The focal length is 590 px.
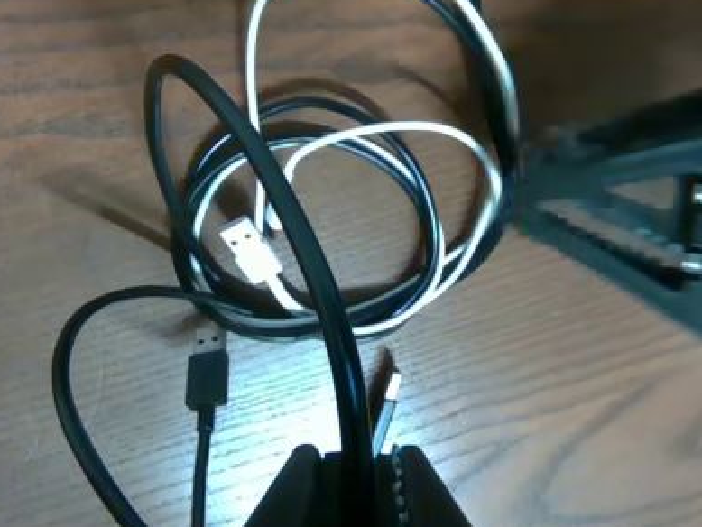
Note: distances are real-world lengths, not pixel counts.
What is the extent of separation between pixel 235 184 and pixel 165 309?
5.8 cm

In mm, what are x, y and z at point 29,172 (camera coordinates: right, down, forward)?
(-120, -34, 221)

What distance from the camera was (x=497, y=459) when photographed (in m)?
0.289

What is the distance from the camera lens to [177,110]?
22.9 cm

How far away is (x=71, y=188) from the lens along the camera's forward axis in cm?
22.5

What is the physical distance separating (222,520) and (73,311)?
0.114m

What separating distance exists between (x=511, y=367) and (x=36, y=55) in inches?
9.43

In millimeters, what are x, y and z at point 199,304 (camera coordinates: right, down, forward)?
(-62, 17, 240)

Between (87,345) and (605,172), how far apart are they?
20.3 centimetres

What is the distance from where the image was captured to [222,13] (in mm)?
227

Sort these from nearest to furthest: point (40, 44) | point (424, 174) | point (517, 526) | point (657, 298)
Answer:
point (657, 298) → point (40, 44) → point (424, 174) → point (517, 526)

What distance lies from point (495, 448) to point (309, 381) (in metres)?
0.102

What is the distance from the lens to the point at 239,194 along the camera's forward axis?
23.9 cm

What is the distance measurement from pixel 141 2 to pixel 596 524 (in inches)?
13.00

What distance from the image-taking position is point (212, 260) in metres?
0.238

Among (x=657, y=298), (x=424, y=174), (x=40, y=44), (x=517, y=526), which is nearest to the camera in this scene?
(x=657, y=298)

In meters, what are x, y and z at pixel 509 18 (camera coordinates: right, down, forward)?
(0.069, -0.106, 0.252)

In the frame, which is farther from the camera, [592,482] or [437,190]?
[592,482]

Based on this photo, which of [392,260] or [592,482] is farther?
[592,482]

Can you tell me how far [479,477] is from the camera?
0.288 meters

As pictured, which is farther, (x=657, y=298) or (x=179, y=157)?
(x=179, y=157)

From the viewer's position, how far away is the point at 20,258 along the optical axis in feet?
0.738

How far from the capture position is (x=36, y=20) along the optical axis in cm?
21.3
